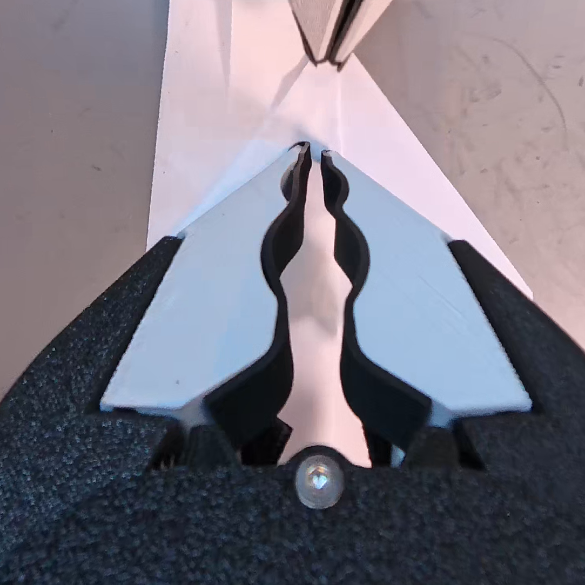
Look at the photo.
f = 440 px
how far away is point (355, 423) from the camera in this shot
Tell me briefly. 6.7 inches from the camera.
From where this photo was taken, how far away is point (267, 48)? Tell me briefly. I'd estimate 5.5 inches.
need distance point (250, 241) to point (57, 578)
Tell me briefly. Straight line: 2.4 inches.
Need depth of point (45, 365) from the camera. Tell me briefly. That's 3.0 inches.
